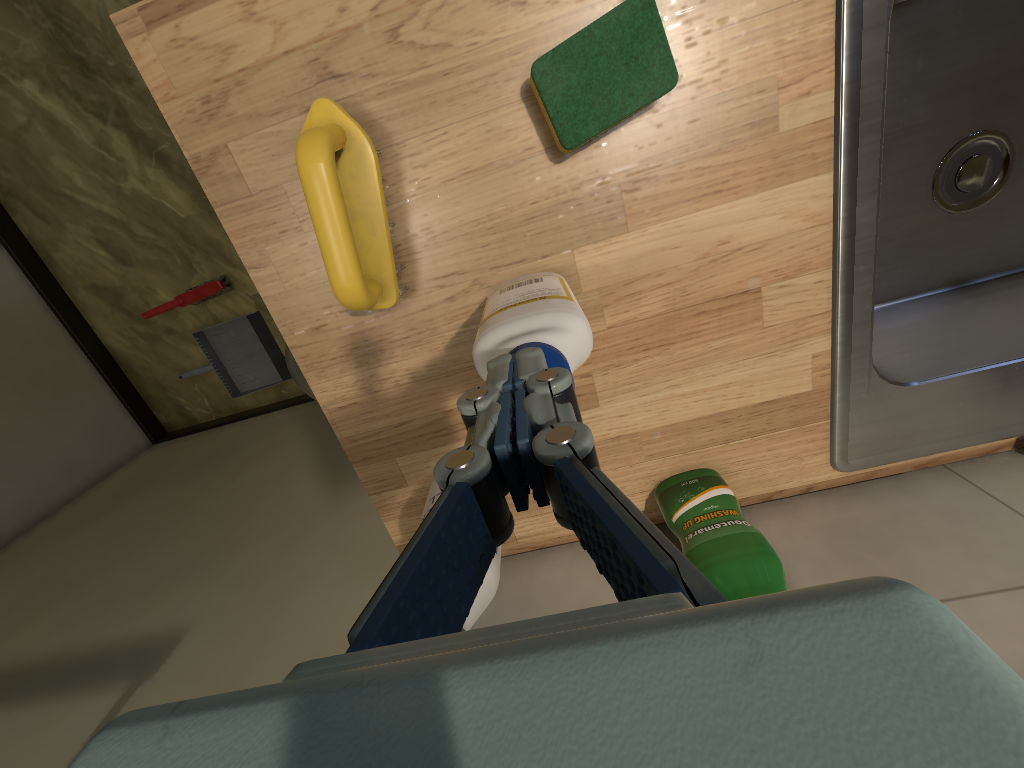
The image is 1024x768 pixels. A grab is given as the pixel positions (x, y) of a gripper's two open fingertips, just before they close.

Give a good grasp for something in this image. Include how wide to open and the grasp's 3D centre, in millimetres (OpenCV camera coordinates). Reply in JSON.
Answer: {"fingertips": [[307, 254], [393, 231]], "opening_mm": 74, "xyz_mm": [-130, -113, 337]}

